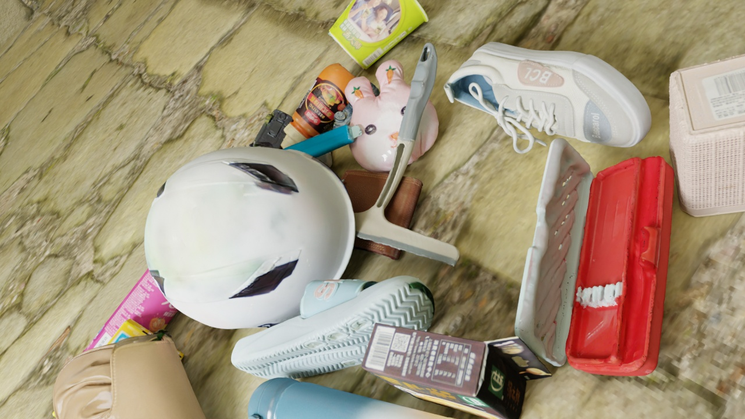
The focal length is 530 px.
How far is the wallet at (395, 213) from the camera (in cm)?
65.8
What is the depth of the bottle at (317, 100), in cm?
79.1
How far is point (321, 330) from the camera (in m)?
0.523
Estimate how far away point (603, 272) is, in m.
0.414
